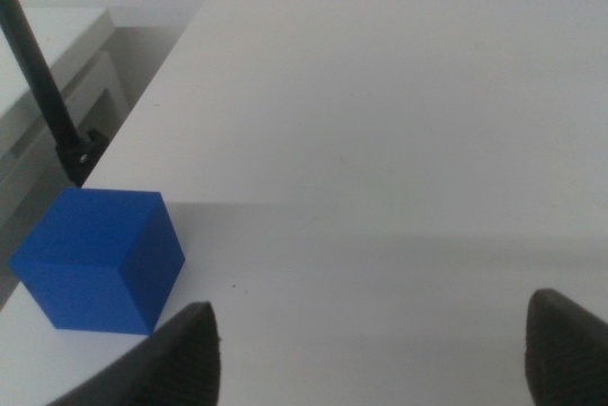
Looking down from my wrist, is the blue cube seen at 99,262 off to my left?
1. No
2. Yes
Answer:
2. Yes
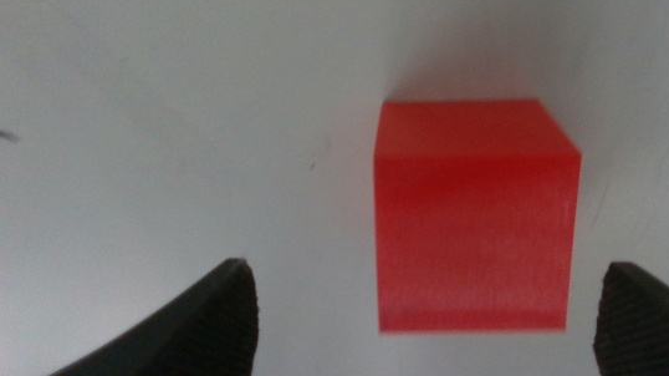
Looking down from my wrist, is the red cube seen at 476,214 off to my left?
1. No
2. Yes
Answer:
1. No
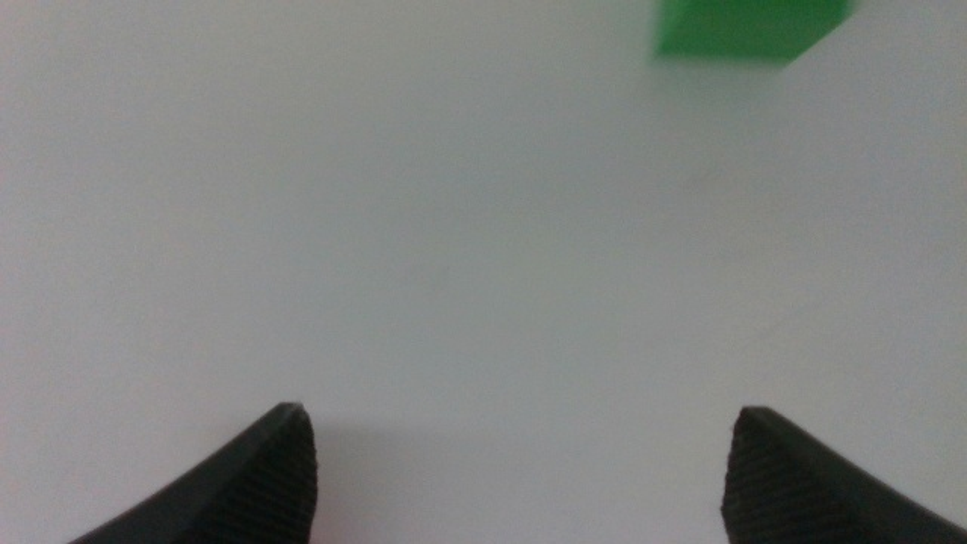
Looking down from my wrist, is the green cube seen at 751,32 off to my left?
1. Yes
2. No
Answer:
2. No
